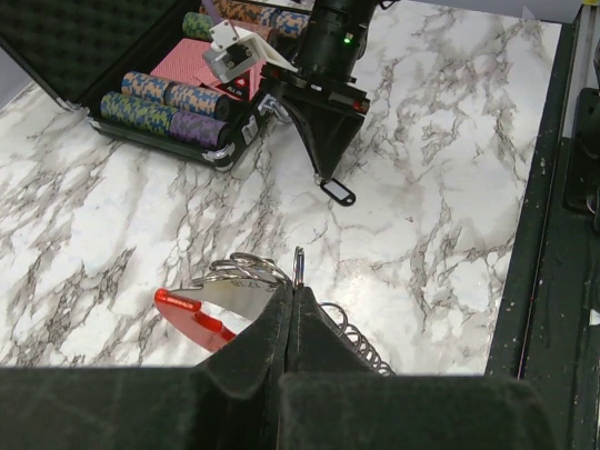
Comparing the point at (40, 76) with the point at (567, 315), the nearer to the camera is the point at (567, 315).
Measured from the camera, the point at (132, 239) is 0.486 m away.
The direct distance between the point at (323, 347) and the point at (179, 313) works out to 0.110 m.
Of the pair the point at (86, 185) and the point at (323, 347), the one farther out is the point at (86, 185).
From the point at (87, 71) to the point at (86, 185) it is 0.154 m.
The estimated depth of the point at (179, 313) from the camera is 0.185 m.
